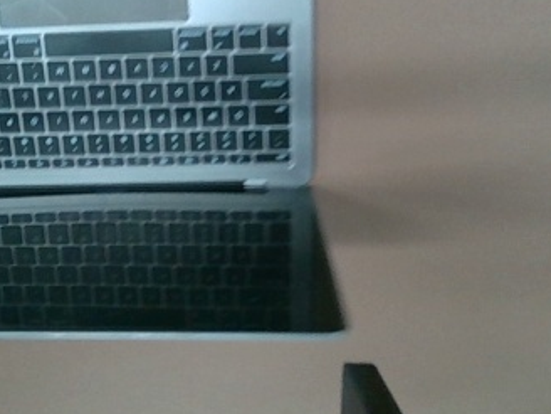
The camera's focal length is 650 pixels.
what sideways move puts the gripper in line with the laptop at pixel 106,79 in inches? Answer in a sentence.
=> To line the gripper up with the laptop at pixel 106,79, it needs to move 2.2 in to the left.
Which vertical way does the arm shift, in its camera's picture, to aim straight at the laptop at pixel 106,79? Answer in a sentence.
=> To point straight at the laptop at pixel 106,79, the robot's hand shifts in its camera picture up.
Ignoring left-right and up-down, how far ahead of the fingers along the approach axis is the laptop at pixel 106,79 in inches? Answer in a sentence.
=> Measured along the approach axis, the fingertips are short of the laptop at pixel 106,79 by 12.5 in.
